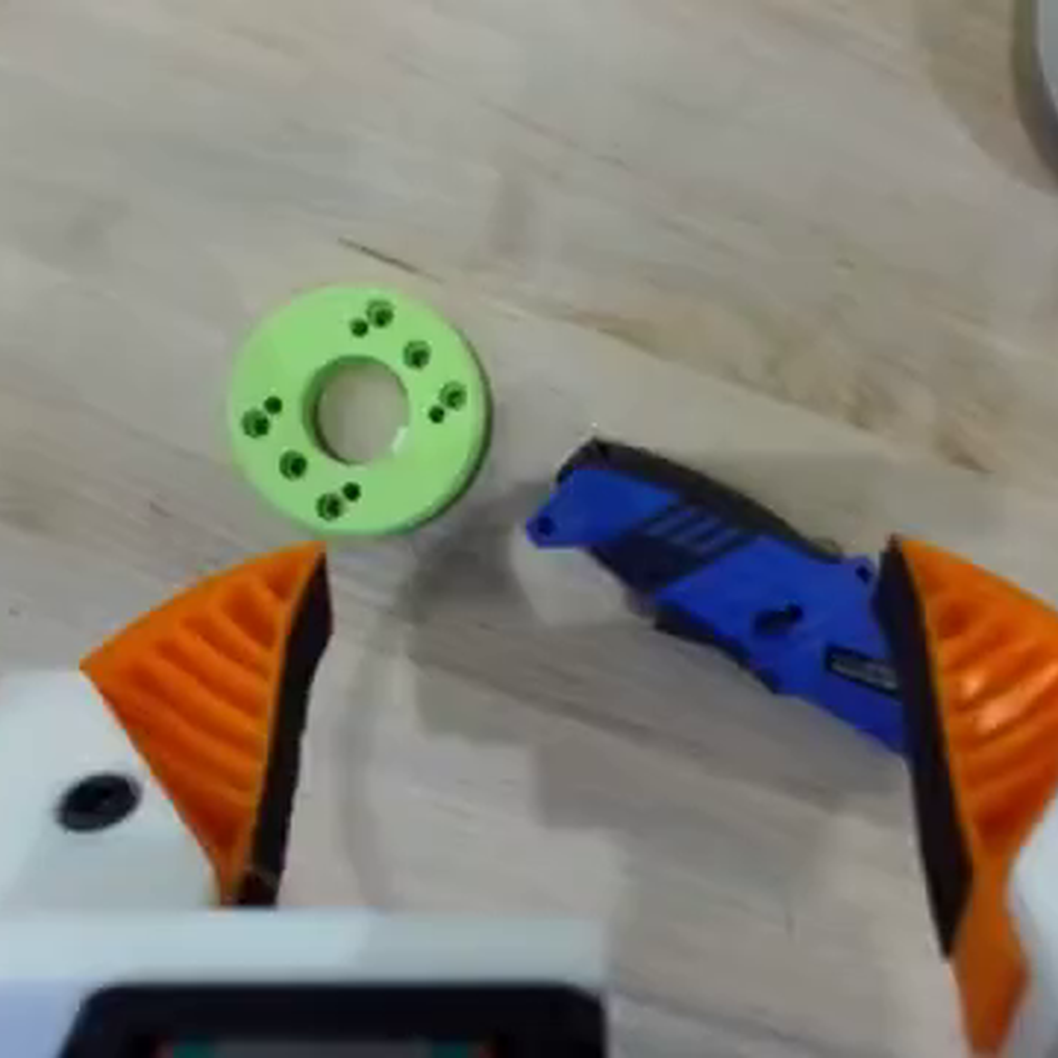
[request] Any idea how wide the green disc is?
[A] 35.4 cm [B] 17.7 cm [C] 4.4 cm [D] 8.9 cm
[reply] [D]
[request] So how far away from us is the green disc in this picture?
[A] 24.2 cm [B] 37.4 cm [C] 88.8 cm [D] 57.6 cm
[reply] [B]
